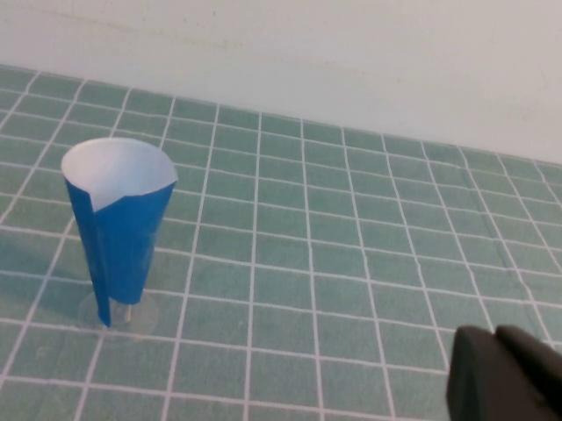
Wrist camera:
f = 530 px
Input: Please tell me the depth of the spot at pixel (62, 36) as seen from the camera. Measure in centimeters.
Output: 54.0 centimeters.
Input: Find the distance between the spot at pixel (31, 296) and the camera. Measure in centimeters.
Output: 35.2 centimeters.
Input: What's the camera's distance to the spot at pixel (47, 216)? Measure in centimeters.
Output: About 40.9 centimeters.
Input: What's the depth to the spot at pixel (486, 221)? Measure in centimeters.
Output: Approximately 53.1 centimeters.
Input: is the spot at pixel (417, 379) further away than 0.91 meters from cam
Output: nope
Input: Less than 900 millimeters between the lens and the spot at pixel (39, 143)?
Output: yep
